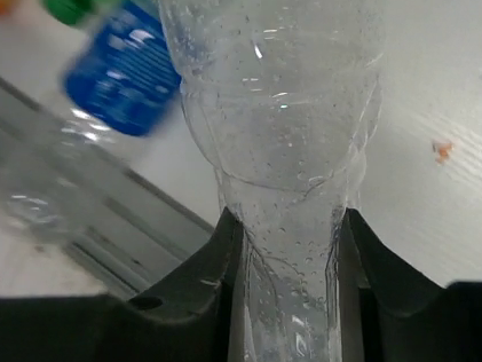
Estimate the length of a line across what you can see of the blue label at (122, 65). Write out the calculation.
True size ≈ 5.5 cm
Edge pixels: (92, 42), (171, 103)
Apparent size = √((171 − 92)² + (103 − 42)²) = 100 px
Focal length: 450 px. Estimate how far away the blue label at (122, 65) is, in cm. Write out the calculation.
Distance = focal length × true size ÷ apparent size = 450 × 5.5 ÷ 100 = 24.8 cm
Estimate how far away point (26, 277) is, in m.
0.336
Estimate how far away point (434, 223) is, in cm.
26.7
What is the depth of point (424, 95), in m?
0.269
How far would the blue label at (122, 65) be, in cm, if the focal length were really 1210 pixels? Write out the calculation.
Distance = focal length × true size ÷ apparent size = 1210 × 5.5 ÷ 100 = 66.5 cm
